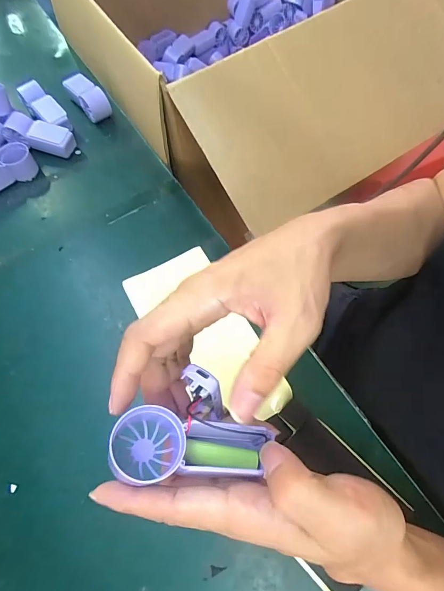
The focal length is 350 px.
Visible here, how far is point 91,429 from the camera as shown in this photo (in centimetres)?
36.3

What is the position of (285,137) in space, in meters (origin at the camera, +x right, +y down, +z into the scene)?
(0.093, -0.225, 0.515)

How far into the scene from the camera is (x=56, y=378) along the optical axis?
1.272 ft

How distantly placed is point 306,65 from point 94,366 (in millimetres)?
460

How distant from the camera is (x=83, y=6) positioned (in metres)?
0.56

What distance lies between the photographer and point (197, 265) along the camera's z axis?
0.44 m

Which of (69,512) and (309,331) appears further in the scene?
(69,512)

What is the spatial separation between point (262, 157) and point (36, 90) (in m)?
0.36

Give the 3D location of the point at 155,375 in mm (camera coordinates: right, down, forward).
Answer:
(-41, 51, 219)

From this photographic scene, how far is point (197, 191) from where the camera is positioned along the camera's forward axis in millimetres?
548

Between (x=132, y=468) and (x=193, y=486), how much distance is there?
3.6cm

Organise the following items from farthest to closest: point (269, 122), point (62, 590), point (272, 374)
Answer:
point (269, 122), point (62, 590), point (272, 374)

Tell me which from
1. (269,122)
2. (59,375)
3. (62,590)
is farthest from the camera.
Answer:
(269,122)

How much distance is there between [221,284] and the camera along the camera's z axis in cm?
19.1

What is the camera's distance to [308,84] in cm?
48.6

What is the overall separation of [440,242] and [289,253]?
8.14 inches

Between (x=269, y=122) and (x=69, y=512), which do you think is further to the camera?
(x=269, y=122)

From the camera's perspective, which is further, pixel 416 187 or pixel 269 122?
pixel 269 122

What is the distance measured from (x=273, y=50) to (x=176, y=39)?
52.8cm

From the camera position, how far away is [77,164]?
54.0 cm

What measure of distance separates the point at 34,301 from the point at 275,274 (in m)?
0.34

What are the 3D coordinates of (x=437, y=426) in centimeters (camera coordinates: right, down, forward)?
(18.3, 11.2, 28.3)

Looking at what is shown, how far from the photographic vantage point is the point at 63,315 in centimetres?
42.1
